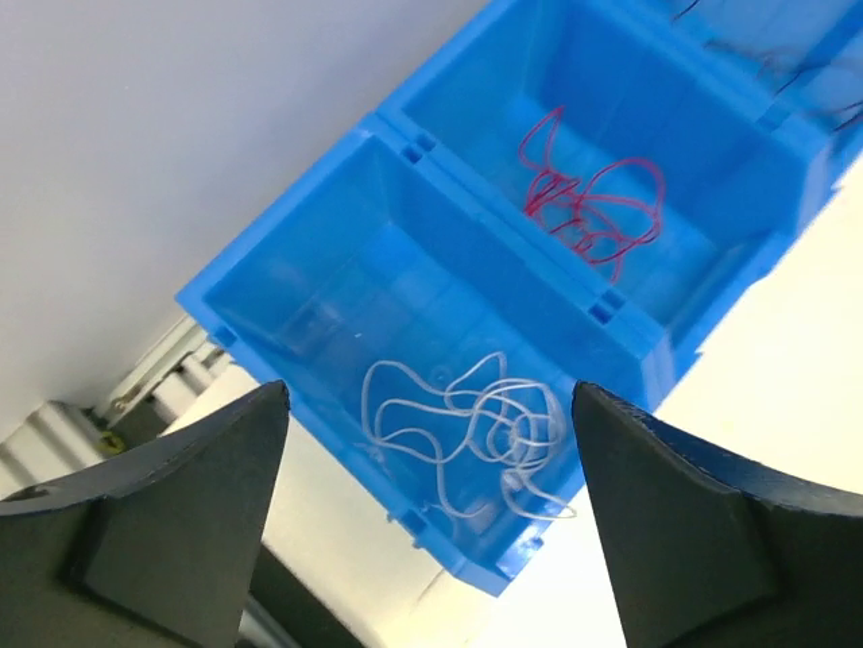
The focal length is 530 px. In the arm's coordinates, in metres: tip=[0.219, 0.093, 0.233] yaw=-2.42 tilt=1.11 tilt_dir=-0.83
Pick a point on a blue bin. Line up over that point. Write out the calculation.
Blue bin: pixel (375, 262)
Going straight down, the gripper lands at: (446, 429)
Error right in the picture ≈ -0.052 m
Error up in the picture ≈ 0.123 m
Picture right, in the arm's axes = (cos(yaw), sin(yaw)) = (cos(-2.42), sin(-2.42)) = (-0.751, -0.661)
Picture up, in the arm's axes = (-sin(yaw), cos(yaw)) = (0.661, -0.751)
Move = error right * picture right + error up * picture up = -0.052 * (-0.751, -0.661) + 0.123 * (0.661, -0.751) = (0.120, -0.058) m
Target = tip + move = (0.219, 0.093) + (0.120, -0.058) = (0.339, 0.035) m
Distance to move = sqrt(0.120^2 + (-0.058)^2) = 0.133 m
Lined up before the move (within 0.02 m)? 0.133 >= 0.02, so no
